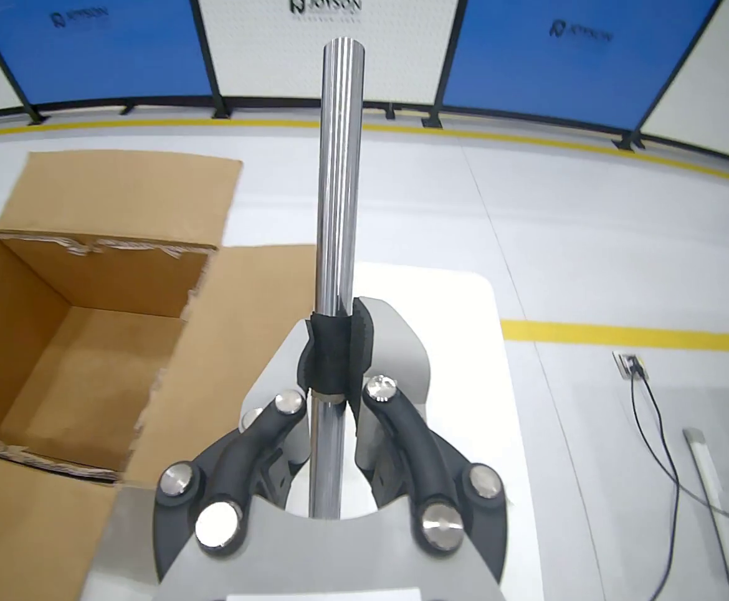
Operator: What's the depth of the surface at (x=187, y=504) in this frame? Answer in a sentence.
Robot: The surface at (x=187, y=504) lies at roughly 6.3 cm from the camera.
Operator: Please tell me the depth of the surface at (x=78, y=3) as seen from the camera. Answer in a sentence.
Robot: The camera is separated from the surface at (x=78, y=3) by 151.0 cm.
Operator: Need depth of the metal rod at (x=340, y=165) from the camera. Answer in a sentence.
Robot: The range from the camera to the metal rod at (x=340, y=165) is 11.4 cm.
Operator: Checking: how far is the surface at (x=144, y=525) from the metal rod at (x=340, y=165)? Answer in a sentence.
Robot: The surface at (x=144, y=525) and the metal rod at (x=340, y=165) are 41.6 cm apart.
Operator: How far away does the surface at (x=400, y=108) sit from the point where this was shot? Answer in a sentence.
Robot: The camera sees the surface at (x=400, y=108) at a depth of 213.9 cm.
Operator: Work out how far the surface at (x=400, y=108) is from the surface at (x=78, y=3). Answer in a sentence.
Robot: The distance from the surface at (x=400, y=108) to the surface at (x=78, y=3) is 211.8 cm.
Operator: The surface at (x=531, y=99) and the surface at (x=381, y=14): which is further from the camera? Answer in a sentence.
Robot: Comparing the surface at (x=381, y=14) and the surface at (x=531, y=99), the more distant object is the surface at (x=531, y=99).
